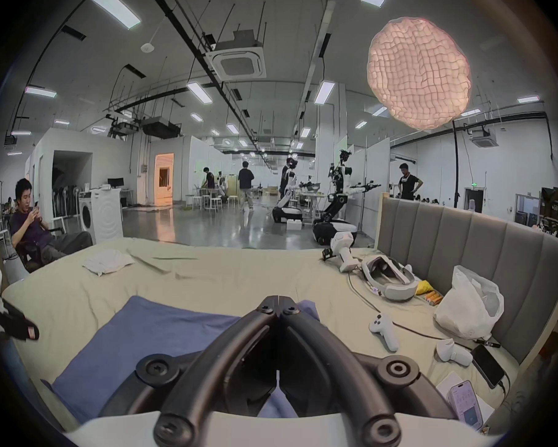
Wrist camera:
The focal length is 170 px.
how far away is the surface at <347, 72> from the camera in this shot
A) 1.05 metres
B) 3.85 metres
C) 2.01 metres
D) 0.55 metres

B

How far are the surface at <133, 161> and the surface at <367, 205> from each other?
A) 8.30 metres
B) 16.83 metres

A

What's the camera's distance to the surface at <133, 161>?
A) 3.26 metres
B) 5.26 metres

B

